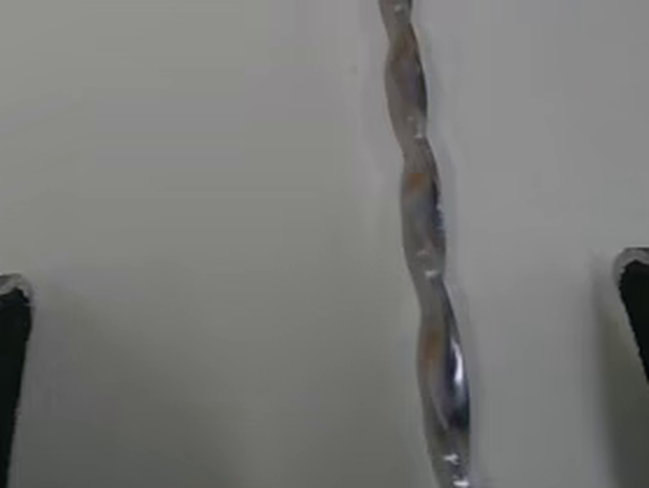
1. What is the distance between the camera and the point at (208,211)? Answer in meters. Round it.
0.11 meters
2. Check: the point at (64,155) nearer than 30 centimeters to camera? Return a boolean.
True
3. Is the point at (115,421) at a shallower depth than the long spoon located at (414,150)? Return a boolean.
True
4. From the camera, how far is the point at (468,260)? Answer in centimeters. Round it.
11 centimeters
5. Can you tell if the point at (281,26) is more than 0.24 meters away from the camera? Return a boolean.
False
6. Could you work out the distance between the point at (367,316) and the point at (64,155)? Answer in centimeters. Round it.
4 centimeters
